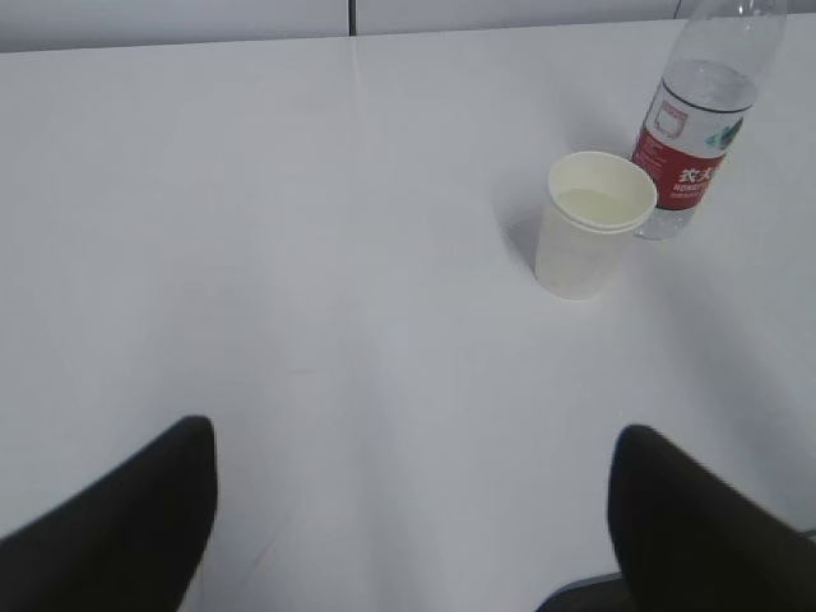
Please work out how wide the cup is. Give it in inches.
2.3
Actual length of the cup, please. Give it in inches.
4.1
